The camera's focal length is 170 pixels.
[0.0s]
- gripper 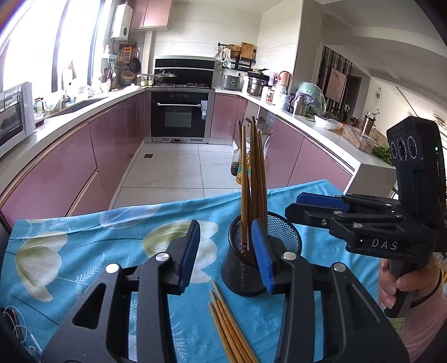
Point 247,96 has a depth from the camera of 177.7 cm.
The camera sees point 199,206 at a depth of 33.6 cm.
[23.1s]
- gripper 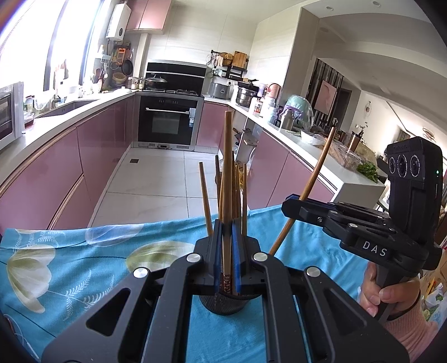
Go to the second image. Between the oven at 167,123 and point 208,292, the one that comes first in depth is point 208,292.
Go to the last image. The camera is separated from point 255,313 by 21.6 cm.
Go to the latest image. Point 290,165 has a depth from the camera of 93.1 cm.
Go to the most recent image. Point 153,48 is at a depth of 183.2 cm.
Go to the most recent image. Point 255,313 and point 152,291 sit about 24.3 cm from each other.
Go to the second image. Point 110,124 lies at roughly 117.3 cm from the camera.
